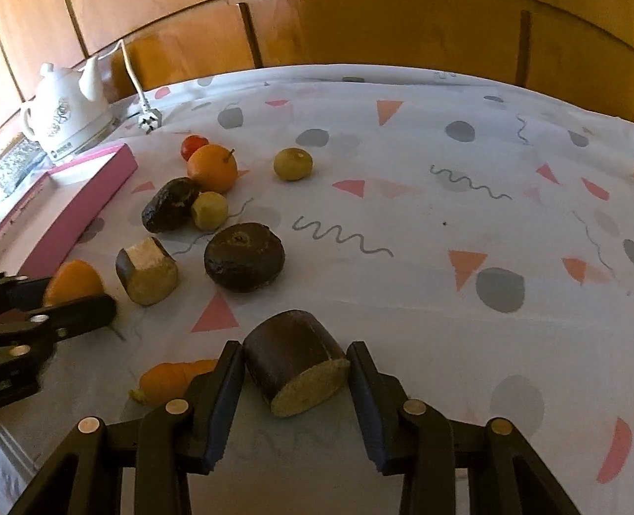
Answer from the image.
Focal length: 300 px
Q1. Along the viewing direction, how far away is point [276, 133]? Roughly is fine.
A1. Roughly 28 cm.

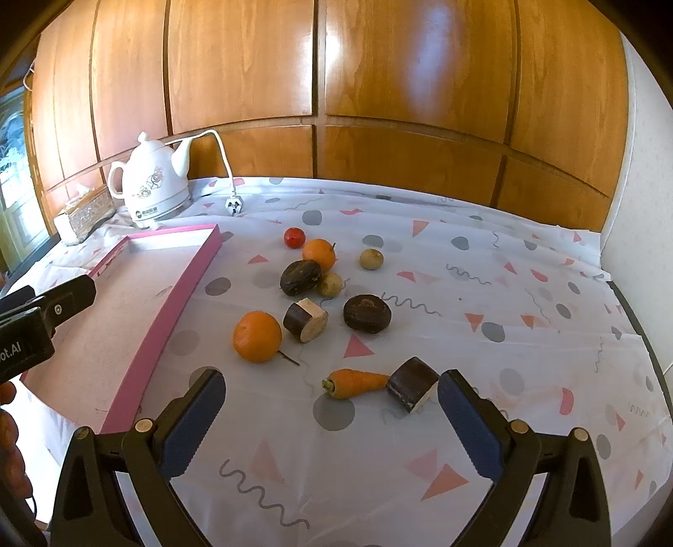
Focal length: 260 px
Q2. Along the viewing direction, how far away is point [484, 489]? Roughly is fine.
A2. Roughly 12 cm.

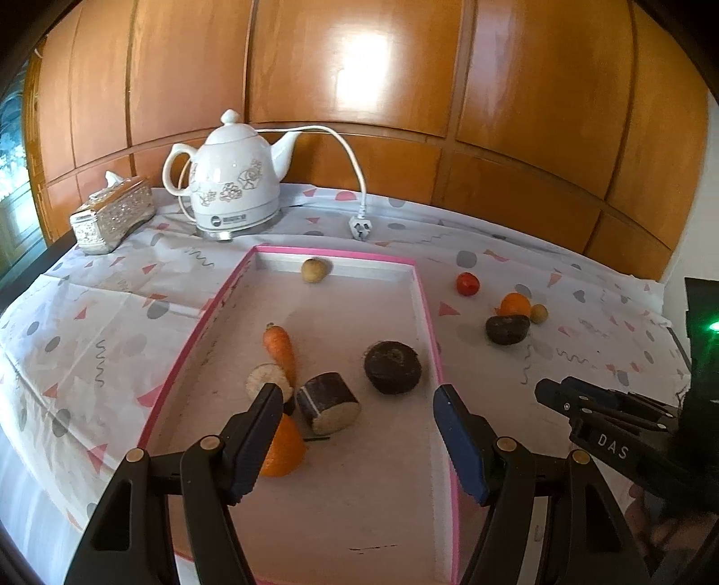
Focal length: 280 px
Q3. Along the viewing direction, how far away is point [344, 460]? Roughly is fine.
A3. Roughly 16 cm.

